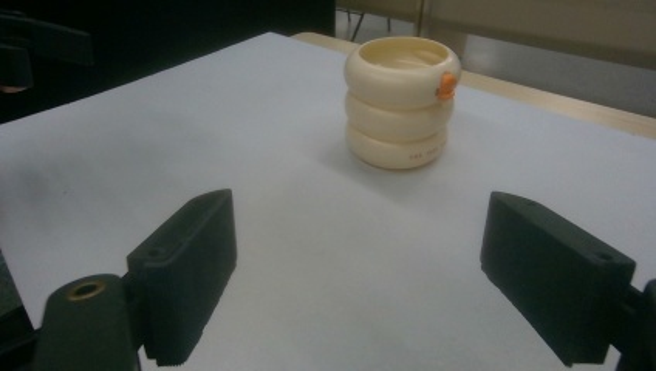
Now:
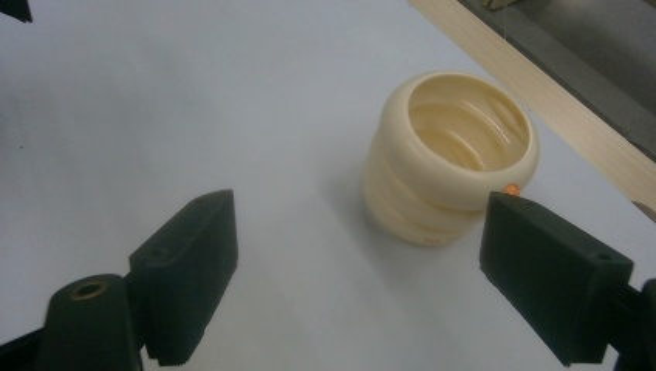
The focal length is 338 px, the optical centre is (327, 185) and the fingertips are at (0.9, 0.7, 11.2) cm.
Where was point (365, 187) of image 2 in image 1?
[351, 141]
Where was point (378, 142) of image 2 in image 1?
[348, 97]
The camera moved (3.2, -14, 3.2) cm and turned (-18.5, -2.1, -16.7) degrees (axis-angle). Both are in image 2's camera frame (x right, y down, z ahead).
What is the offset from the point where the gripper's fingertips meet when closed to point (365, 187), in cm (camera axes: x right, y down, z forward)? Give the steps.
In image 1: (351, 141)
Lens distortion: small
Corrected for the turn = (351, 141) rotated by (18.5, 2.1, 16.7) degrees = (396, 34)
Shift in y = 34 - 187 = -153 px
Pixels from centre = 34 - 185 = -151 px
Depth = (focal length · move down - pixels from centre · move ahead) / shift = (338 · (-14) - (-151) · 3.2) / (-153) = (-4732 - (-483.2)) / (-153) = -4248.8 / (-153) = 27.8 cm
Right of the camera = (x - centre x) · depth / focal length = (365 - 327) · 27.8 / 338 = 3.1 cm
Down from the camera = (y - centre y) · depth / focal length = (187 - 185) · 27.8 / 338 = 0.2 cm
Offset = (right, down, depth) - fingertips = (3.1, 0.2, 27.8) - (0.9, 0.7, 11.2) = (2.2, -0.5, 16.6) cm
Between the fingers? no
